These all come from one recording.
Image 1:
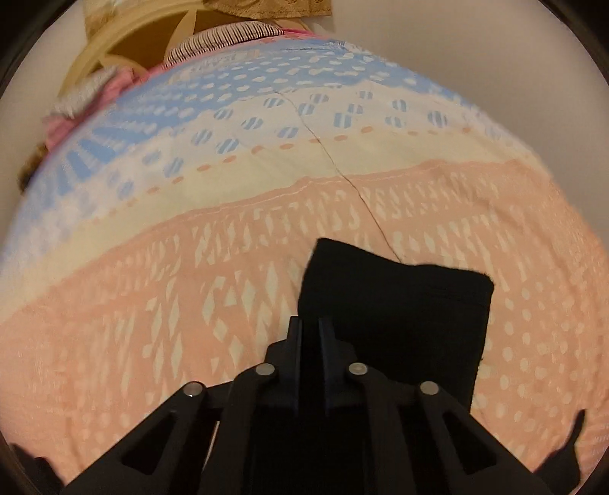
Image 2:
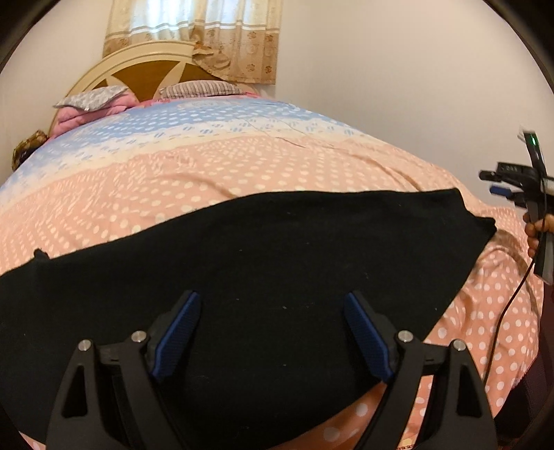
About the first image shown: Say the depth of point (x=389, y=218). Roughly 0.152 m
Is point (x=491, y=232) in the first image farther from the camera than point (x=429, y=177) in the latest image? No
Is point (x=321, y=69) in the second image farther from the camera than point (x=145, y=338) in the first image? Yes
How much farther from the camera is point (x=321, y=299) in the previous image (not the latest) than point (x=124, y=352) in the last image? 0.075 m
